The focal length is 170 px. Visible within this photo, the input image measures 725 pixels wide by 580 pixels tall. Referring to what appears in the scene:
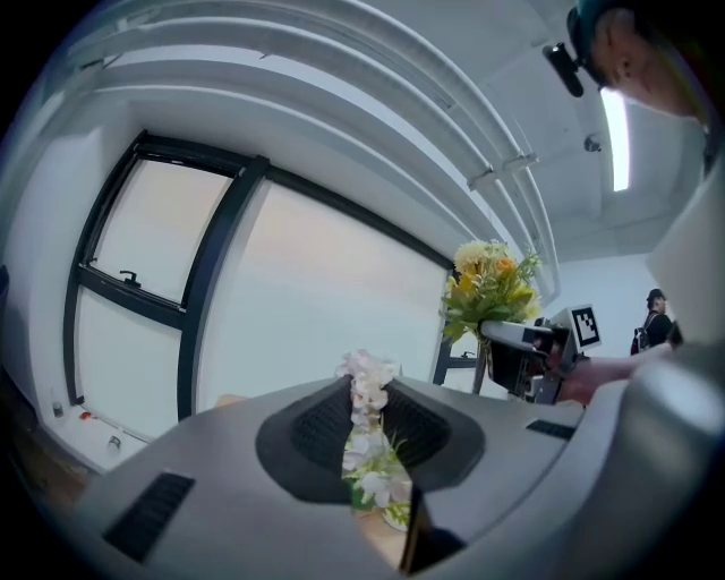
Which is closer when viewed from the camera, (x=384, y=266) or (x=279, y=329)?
(x=279, y=329)

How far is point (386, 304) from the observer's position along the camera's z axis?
3.703ft

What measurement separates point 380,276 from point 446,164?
0.801 m

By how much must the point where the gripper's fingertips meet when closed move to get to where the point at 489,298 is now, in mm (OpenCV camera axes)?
(167, -42, 92)

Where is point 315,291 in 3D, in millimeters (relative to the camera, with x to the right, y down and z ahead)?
(-257, 6, 912)

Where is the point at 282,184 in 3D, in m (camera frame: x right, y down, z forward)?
(-0.460, -0.615, 0.837)

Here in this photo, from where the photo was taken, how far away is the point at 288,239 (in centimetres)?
85.9

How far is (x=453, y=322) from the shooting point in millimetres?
235

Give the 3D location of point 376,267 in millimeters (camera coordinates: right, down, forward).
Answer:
(93, -149, 1109)

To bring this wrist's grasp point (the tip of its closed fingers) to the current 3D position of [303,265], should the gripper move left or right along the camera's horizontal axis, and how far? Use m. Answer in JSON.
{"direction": "left", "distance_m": 0.330}

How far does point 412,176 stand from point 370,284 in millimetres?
726

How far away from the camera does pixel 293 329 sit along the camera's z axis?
2.773ft

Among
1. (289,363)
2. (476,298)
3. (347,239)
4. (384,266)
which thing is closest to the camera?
(476,298)

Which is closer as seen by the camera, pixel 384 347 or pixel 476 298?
pixel 476 298

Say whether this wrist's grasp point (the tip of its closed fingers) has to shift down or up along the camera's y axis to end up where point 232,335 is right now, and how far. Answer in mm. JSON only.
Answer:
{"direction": "down", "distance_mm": 168}

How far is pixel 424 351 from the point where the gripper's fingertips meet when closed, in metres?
1.338

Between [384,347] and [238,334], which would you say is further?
[384,347]

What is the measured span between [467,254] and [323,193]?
932 mm

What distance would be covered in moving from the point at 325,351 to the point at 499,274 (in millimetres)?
896

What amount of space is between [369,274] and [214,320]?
0.901 metres

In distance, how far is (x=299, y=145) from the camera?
629 mm

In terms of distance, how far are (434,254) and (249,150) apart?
4.736 ft

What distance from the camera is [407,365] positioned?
3.894ft

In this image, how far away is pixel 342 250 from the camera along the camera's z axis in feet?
3.297

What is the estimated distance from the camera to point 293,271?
86.6 cm

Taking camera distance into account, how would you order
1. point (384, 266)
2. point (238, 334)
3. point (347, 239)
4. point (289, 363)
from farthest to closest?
point (384, 266), point (347, 239), point (289, 363), point (238, 334)

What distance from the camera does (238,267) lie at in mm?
736
